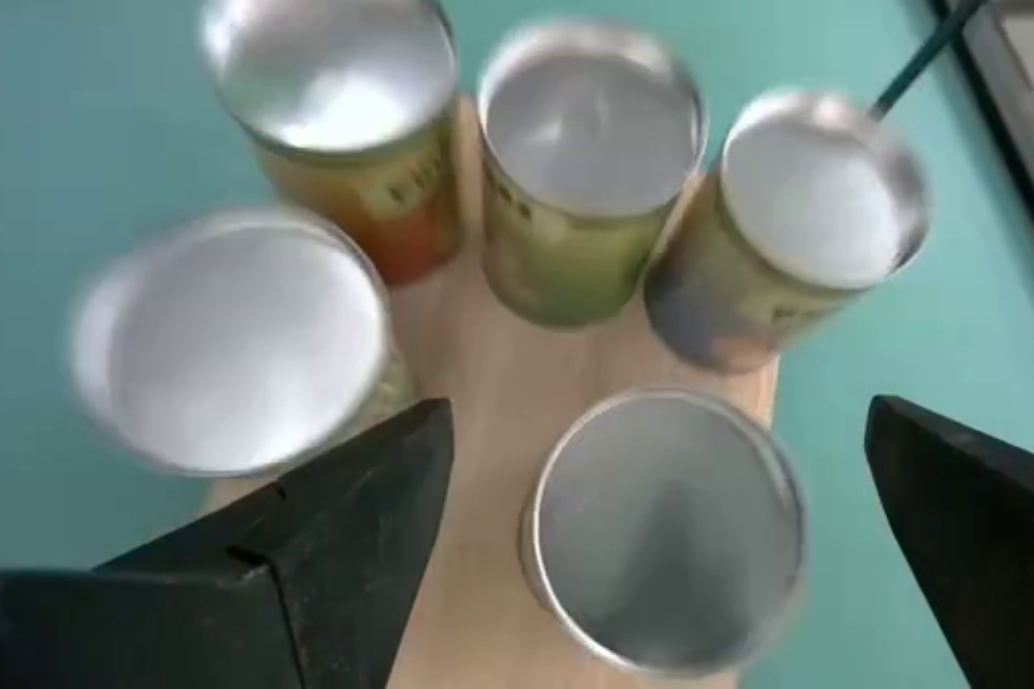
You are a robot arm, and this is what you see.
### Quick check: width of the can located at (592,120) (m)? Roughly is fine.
0.06 m

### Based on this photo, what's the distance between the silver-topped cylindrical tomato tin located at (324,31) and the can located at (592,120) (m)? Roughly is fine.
0.08 m

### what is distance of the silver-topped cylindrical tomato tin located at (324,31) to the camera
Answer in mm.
177 mm

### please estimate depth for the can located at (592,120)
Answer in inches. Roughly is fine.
7 in

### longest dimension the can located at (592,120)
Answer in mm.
104 mm

